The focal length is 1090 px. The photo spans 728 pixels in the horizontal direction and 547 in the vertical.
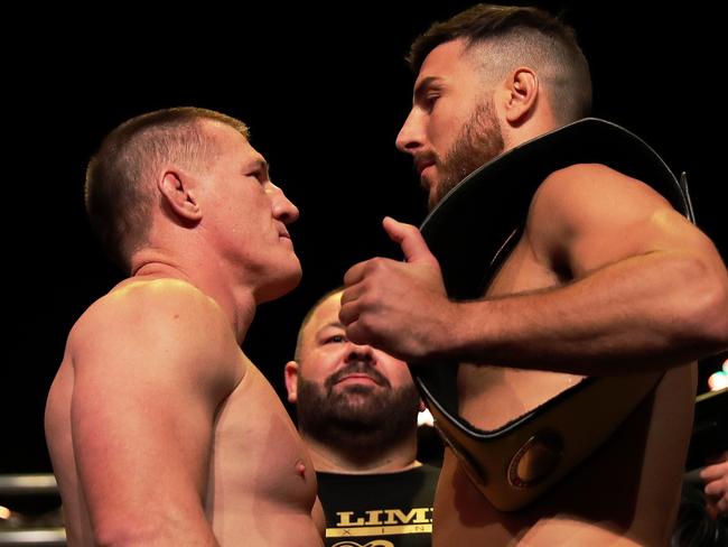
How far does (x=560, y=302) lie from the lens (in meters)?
1.18

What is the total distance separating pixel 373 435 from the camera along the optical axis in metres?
2.76

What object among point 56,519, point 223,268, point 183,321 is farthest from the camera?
point 56,519

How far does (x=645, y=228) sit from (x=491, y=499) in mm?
390

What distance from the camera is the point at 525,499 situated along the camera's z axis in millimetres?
1338

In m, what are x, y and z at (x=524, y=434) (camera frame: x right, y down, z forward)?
(0.18, 0.18, 1.25)

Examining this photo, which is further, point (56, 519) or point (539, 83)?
point (56, 519)

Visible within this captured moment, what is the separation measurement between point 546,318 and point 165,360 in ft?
1.48

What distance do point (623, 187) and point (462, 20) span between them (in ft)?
2.27

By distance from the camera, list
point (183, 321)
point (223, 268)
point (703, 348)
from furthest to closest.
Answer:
point (223, 268)
point (183, 321)
point (703, 348)

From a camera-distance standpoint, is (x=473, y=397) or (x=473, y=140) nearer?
(x=473, y=397)

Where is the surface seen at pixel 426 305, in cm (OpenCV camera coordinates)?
(7, 4, 121)

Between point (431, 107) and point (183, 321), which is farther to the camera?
point (431, 107)

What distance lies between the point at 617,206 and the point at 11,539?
161 centimetres

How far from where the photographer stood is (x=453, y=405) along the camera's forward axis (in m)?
1.41

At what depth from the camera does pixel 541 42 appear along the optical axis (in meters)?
1.82

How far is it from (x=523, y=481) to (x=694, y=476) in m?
1.03

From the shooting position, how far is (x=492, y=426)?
1376 millimetres

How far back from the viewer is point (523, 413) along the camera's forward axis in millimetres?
1359

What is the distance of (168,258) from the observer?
164 centimetres

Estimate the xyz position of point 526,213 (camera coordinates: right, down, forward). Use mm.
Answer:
(221, -81, 1483)

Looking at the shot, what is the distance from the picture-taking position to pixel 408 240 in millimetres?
1346

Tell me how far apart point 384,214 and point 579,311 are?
3.01 metres
